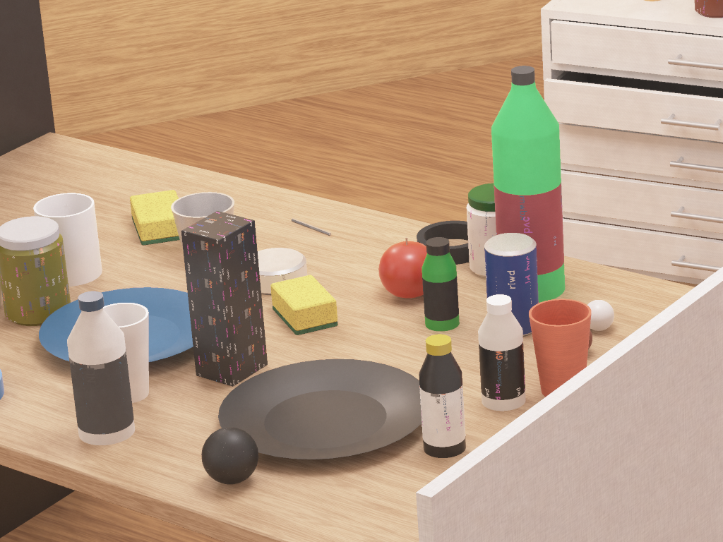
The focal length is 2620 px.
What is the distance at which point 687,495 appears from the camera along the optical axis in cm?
322.7

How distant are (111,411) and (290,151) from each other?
8.328 feet

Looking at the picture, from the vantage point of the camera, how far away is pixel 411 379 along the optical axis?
3.234 meters

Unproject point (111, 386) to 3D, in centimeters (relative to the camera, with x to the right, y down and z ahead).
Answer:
(-29.9, 13.8, 314.2)

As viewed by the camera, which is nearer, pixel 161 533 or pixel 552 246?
pixel 552 246

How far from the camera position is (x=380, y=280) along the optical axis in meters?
3.546

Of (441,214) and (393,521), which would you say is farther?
(441,214)

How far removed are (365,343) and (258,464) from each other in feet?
1.082

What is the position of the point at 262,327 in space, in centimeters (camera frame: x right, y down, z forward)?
(-12.5, 7.2, 331.2)

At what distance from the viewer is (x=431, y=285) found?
336.8 centimetres

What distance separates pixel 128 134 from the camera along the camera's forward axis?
5805 mm

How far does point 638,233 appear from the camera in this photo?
193.66 inches

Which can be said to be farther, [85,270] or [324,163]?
[324,163]

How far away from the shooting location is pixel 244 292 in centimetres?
326.7

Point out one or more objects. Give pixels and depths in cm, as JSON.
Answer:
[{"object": "ball", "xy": [229, 455], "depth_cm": 302.4}]

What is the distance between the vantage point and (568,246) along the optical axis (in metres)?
5.002

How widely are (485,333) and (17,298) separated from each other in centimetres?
68.2

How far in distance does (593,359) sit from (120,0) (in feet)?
8.708
